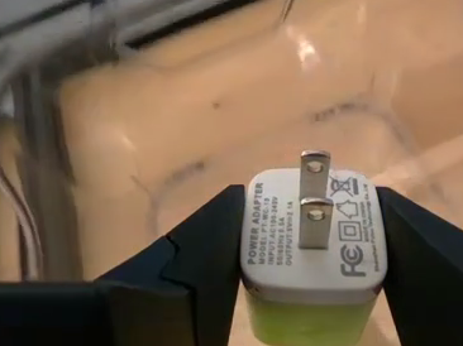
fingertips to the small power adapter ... 2.4 centimetres
